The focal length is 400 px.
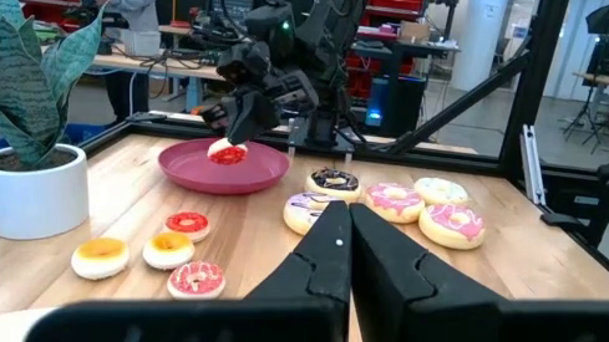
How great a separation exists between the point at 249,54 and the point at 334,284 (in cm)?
50.4

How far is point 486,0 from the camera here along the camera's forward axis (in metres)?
4.28

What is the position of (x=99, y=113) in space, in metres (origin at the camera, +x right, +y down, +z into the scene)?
(-1.648, -0.460, 3.238)

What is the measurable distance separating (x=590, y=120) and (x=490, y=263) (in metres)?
4.46

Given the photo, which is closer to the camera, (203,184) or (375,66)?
(203,184)

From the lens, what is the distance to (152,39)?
7.052 ft

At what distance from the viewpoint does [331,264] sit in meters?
0.07

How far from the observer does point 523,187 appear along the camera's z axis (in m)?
0.72

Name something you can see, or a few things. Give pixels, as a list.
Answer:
- small red donut [228, 153]

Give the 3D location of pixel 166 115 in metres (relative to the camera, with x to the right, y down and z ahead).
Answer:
(-0.288, -0.117, 0.841)

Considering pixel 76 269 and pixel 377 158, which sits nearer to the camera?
pixel 76 269

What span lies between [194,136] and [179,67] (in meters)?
1.30

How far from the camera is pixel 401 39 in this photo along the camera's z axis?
10.301 ft

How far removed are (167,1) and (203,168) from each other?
3.72 m

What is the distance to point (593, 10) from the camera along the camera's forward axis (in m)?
4.14

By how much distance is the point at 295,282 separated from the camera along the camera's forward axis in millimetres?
65

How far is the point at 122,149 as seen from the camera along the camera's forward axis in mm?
679

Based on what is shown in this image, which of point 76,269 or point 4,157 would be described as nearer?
point 76,269
